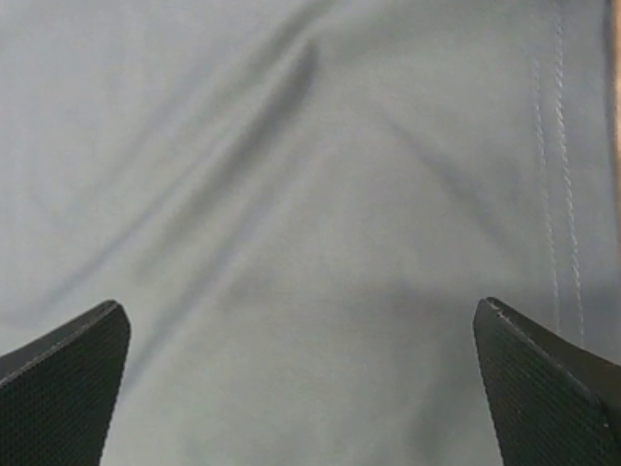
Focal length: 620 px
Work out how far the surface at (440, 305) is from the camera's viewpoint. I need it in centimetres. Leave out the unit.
19.7
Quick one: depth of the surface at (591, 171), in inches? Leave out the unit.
6.9
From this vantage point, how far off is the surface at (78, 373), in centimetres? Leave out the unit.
12.1
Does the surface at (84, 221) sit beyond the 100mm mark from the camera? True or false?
true
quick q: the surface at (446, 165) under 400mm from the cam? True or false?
true
